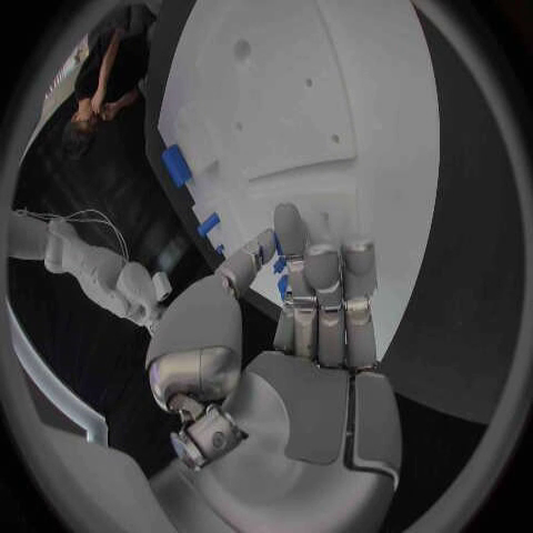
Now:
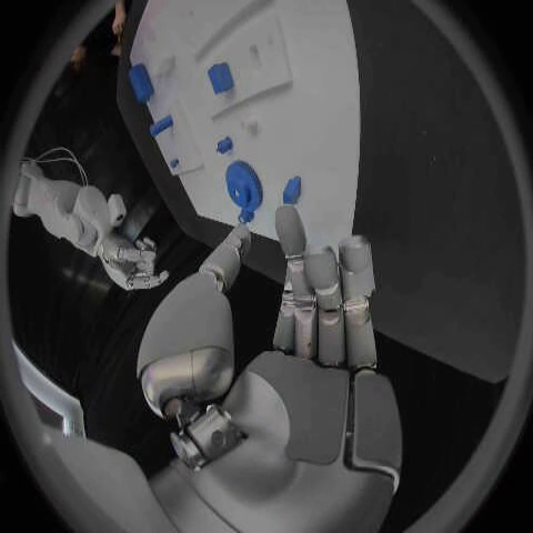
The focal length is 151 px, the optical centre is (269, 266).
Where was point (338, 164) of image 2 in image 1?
[386, 312]
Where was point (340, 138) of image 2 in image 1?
[392, 299]
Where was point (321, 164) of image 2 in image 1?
[372, 308]
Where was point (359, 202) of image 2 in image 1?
[398, 331]
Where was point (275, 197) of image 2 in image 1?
hidden
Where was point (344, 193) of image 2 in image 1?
[387, 327]
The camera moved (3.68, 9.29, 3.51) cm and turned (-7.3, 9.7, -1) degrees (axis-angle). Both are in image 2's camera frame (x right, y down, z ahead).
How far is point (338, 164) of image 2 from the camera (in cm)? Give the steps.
Same point in image 1: (386, 312)
Lens distortion: too large to triangulate
Estimated depth: about 11.2 cm
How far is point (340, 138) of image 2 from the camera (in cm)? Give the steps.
Same point in image 1: (392, 299)
Lens distortion: too large to triangulate
Estimated depth: about 9.6 cm
